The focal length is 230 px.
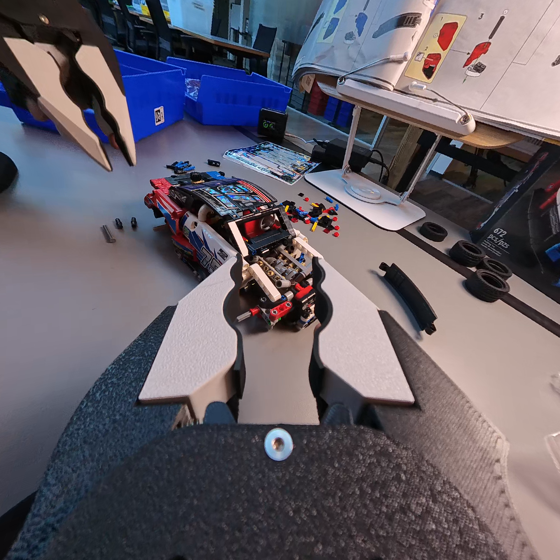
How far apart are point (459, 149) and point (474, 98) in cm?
140.0

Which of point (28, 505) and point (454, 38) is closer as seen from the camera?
point (28, 505)

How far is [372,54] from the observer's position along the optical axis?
340 mm

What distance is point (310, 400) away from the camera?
7.15 inches

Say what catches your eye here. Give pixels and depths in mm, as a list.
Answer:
- partly built lego car (230, 218): 215 mm
- grey axle (108, 233): 258 mm
- sticker sheet (269, 162): 507 mm
- manual (467, 64): 304 mm
- curved black panel (406, 294): 278 mm

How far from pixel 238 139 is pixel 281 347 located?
0.569 m

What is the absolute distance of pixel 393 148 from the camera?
3922 mm

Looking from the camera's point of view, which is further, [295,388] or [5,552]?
[295,388]

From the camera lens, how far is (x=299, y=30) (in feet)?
13.601

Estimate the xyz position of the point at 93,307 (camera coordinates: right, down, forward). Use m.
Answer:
(-0.159, 0.024, 0.200)

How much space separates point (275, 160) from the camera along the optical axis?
1.727ft

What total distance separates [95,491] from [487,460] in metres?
0.079

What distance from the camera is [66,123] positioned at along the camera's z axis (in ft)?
0.674

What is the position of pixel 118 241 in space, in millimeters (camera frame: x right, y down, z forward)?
(-179, -42, 261)

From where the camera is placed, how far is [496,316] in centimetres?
29.6

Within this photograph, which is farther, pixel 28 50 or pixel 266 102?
pixel 266 102

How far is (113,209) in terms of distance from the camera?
298 mm

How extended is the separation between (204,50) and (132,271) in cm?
401.3
